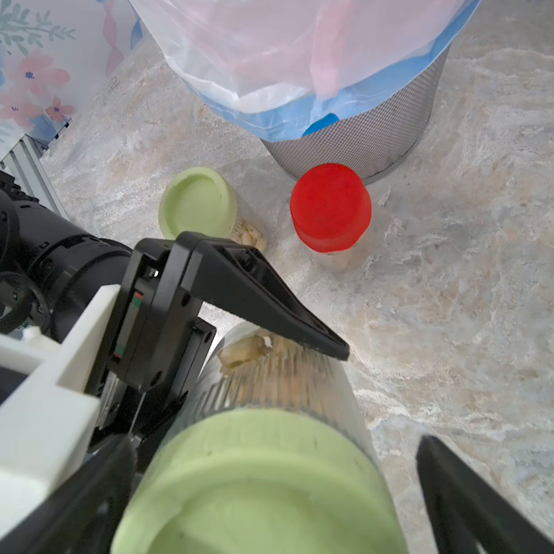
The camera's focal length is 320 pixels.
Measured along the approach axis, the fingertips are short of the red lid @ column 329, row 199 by 8.1 inches.
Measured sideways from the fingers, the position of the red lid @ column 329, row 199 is 1.6 inches right.
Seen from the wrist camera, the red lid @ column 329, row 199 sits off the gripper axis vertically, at 0.7 inches up.
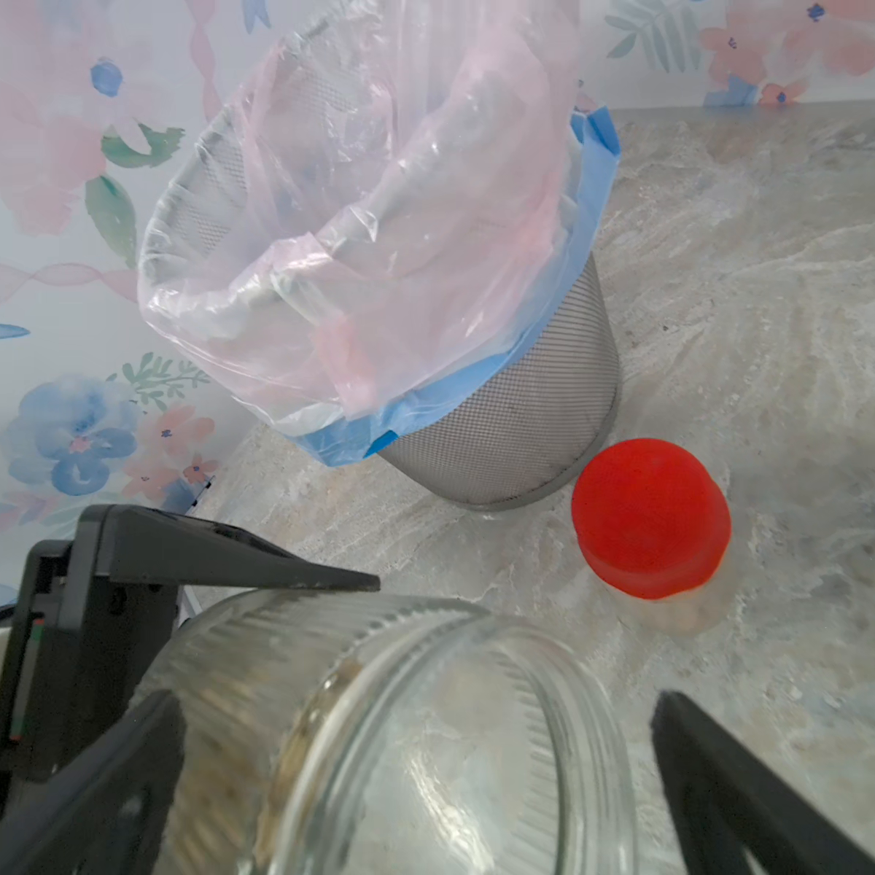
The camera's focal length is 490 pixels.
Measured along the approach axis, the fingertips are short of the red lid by 5.1 inches.
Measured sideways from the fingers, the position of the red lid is 4.2 inches right.
